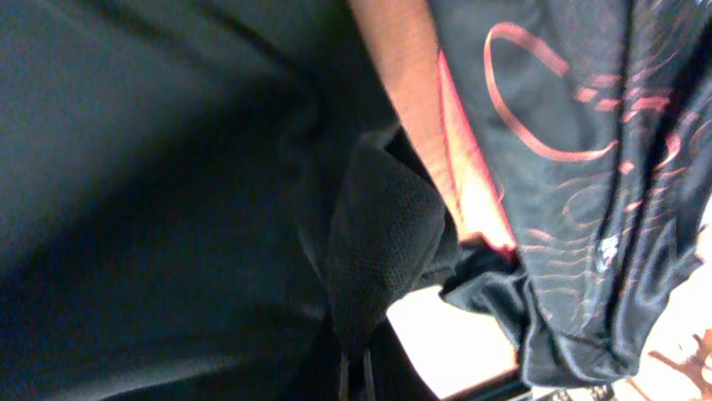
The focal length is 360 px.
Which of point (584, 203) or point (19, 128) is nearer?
point (19, 128)

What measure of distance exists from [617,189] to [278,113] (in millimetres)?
215

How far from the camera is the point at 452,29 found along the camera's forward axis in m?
0.18

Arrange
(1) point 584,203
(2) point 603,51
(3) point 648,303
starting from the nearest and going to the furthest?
1. (2) point 603,51
2. (1) point 584,203
3. (3) point 648,303

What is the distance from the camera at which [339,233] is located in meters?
0.10

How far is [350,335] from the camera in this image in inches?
3.01

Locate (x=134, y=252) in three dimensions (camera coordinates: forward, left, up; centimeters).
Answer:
(20.0, 12.2, -3.0)

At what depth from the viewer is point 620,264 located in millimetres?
266

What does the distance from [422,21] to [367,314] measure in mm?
156

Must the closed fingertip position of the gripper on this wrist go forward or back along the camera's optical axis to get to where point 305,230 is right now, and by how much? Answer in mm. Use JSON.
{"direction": "forward", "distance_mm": 117}

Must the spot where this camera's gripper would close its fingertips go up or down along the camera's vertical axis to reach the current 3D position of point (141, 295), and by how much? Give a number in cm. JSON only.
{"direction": "down", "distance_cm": 2.1}

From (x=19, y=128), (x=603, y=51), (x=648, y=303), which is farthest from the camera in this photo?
(x=648, y=303)

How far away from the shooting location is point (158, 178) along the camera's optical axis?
0.622ft

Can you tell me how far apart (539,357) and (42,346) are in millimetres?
356

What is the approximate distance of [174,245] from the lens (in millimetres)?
203

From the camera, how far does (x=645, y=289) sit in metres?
0.28

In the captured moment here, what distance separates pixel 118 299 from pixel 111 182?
7.0 centimetres

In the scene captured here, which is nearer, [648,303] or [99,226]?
[99,226]

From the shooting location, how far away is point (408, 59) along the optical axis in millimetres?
189

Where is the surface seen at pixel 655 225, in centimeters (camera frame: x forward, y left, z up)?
(24.7, -20.9, -1.8)

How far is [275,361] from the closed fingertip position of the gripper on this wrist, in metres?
0.16

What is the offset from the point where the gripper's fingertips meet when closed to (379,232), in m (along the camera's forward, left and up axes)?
(-0.003, -0.007, 0.026)

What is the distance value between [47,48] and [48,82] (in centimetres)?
1.5

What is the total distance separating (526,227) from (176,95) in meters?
0.21

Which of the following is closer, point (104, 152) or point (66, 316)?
point (104, 152)

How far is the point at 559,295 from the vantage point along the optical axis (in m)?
0.26

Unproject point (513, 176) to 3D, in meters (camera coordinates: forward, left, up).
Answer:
(0.209, -0.093, 0.013)
